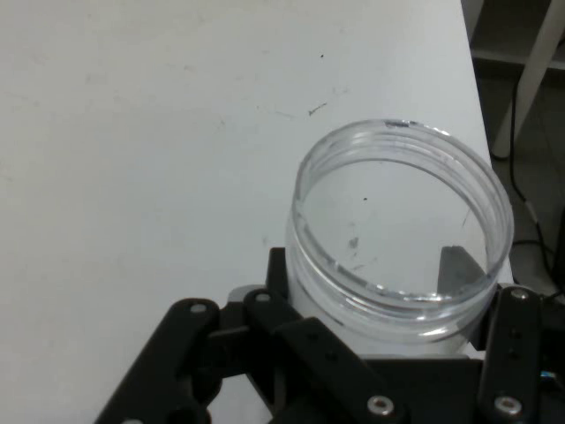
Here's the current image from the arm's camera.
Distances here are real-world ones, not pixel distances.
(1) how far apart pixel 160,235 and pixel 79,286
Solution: 0.060 m.
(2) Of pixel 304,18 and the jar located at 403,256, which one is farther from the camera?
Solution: Pixel 304,18.
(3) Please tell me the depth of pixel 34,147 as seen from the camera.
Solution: 0.418 m.
